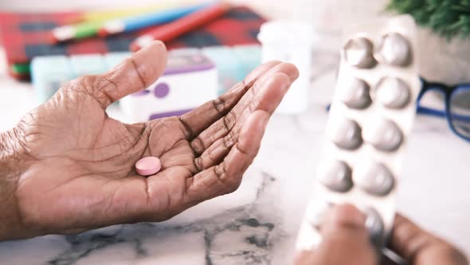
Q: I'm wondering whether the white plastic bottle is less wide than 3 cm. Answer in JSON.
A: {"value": false}
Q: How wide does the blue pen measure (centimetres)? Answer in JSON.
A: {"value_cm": 1.2}
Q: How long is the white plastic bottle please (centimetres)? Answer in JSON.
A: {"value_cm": 8.0}
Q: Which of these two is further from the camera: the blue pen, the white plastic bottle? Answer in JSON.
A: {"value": "blue pen"}
